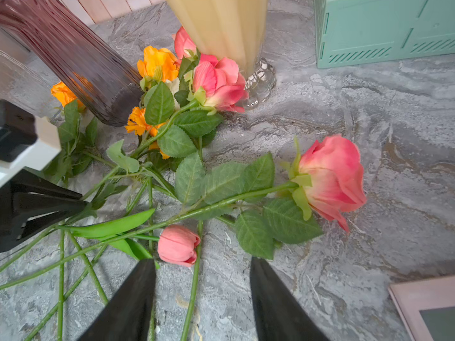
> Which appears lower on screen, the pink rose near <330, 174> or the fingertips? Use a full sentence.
In the picture, the fingertips appear lower than the pink rose near <330, 174>.
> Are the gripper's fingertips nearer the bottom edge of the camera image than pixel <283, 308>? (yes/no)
No.
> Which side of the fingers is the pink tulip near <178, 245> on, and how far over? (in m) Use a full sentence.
Centering the tool tip on the pink tulip near <178, 245> calls for a sideways translation of 0.029 metres left.
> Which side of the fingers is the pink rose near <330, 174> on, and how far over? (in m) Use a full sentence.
Centering the tool tip on the pink rose near <330, 174> calls for a sideways translation of 0.103 metres right.
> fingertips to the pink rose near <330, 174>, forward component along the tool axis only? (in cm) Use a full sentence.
The forward offset of the pink rose near <330, 174> from the gripper's fingertips along the gripper's axis is 8.5 centimetres.
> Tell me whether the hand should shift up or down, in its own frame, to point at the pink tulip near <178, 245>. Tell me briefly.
It's down.
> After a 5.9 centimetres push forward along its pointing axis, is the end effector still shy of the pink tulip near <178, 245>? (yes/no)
yes
